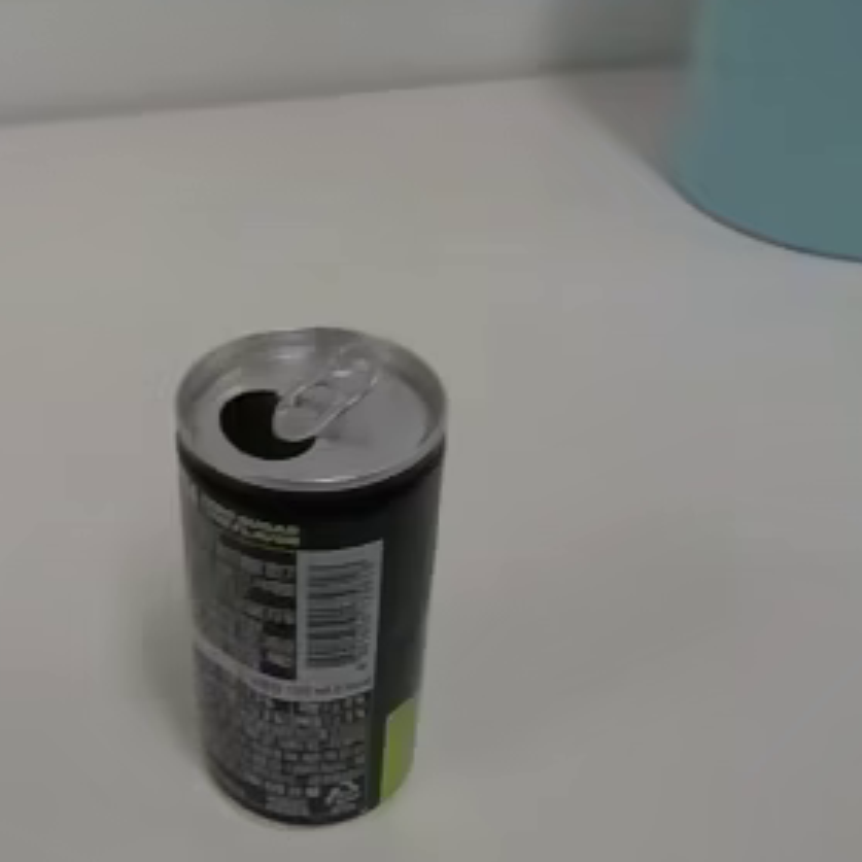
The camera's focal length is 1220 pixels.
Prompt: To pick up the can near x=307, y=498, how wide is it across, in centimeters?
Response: 4.8 cm.

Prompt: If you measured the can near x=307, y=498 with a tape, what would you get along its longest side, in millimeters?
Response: 111 mm.

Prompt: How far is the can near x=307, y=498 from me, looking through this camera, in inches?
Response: 8.5 in.

